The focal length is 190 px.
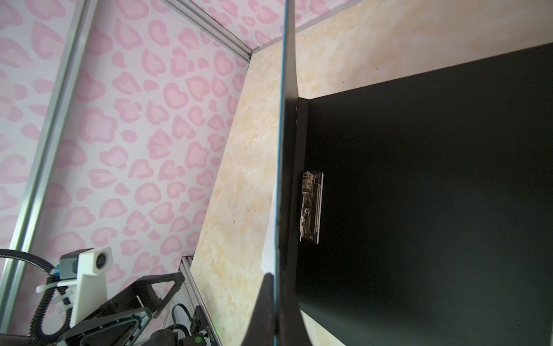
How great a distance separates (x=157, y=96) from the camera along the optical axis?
22.65 inches

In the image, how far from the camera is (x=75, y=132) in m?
0.49

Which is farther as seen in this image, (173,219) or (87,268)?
(173,219)

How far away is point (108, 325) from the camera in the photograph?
222 millimetres

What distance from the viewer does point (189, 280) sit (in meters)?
0.63

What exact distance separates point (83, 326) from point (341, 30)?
55.3cm

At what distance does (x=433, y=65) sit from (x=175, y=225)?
764mm

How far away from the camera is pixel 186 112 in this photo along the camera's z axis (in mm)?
630

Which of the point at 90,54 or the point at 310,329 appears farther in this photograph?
the point at 90,54

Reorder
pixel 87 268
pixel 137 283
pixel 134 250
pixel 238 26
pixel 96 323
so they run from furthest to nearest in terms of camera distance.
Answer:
pixel 134 250, pixel 238 26, pixel 137 283, pixel 87 268, pixel 96 323

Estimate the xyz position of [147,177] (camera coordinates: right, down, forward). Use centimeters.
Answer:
(-39.9, 1.0, 60.3)

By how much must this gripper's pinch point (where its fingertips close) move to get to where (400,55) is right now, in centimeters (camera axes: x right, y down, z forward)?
(17.7, -20.5, 17.5)

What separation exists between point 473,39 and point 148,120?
698 mm

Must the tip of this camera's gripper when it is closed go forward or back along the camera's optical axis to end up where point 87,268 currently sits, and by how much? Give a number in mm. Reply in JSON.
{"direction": "forward", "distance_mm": 163}

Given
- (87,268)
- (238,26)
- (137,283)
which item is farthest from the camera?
(238,26)

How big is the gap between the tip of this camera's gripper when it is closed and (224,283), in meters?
0.45

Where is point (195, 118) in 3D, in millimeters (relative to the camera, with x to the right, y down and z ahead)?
(-267, -173, 650)

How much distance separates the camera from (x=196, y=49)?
0.61m

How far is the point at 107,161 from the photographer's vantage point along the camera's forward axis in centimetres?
54.0

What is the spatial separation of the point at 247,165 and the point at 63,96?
0.44 meters

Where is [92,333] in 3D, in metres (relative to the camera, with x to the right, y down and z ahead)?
(-0.204, 0.167, 0.216)

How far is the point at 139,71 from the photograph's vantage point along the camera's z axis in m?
0.54

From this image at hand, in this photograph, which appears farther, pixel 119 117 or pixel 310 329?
pixel 119 117

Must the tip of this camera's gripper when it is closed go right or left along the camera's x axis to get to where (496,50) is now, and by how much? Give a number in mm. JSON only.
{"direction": "right", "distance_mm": 228}

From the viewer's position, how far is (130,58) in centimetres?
52.2

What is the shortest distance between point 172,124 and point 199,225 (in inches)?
13.96

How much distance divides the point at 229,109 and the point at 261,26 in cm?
27.0
